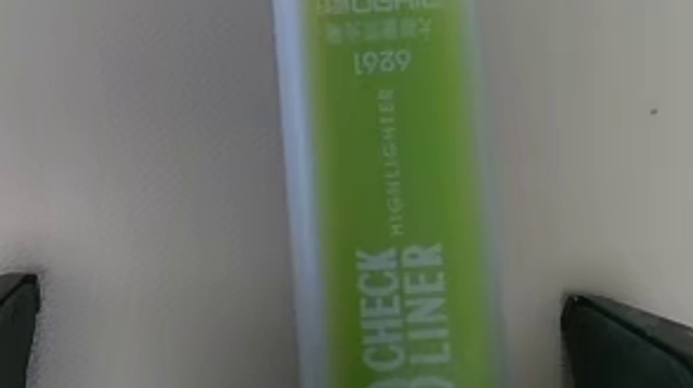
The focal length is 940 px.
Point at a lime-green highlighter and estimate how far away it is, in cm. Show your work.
Location: (398, 280)
Opposite edges: (298, 313), (489, 295)
Apparent span = √((489 - 298)² + (313 - 295)²) = 192 px
Physical span ≈ 2.2 cm
Depth = focal length · physical span / apparent span = 940 · 2.2 / 192 = 10.8 cm
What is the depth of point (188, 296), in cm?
12.1
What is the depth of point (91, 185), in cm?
12.3
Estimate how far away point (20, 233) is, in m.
0.123
